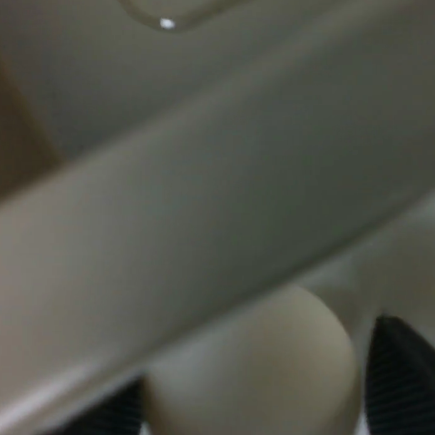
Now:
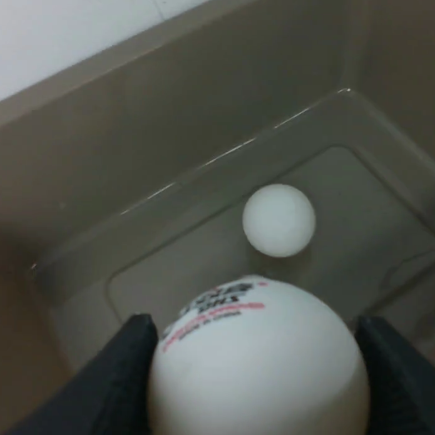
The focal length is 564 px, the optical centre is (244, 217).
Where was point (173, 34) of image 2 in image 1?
out of view
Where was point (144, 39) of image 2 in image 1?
out of view
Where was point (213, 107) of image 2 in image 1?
out of view
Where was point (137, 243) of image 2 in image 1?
out of view
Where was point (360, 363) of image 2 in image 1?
on the gripper
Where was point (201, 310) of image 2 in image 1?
moved
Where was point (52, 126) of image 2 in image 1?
out of view
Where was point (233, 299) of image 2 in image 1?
moved
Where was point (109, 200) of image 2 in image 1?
out of view
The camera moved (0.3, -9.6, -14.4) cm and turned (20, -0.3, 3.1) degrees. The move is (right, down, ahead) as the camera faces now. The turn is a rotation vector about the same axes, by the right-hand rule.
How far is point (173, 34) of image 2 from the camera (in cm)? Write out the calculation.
Same point in image 1: out of view, so can't triangulate
Depth ≈ 29.2 cm
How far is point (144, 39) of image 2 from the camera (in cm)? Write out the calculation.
Same point in image 1: out of view, so can't triangulate
Depth ≈ 29.0 cm
